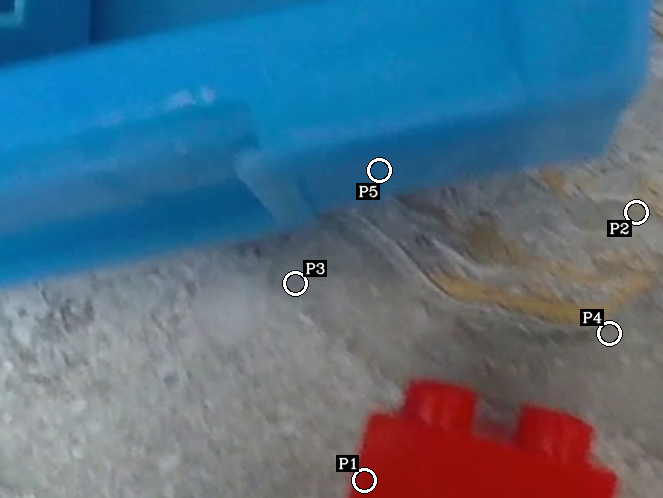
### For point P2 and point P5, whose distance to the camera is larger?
point P2

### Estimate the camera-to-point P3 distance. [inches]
around 5.4 inches

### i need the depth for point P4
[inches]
around 4.9 inches

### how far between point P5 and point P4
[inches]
around 2.2 inches

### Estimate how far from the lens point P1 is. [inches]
around 4.1 inches

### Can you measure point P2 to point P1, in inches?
around 2.4 inches

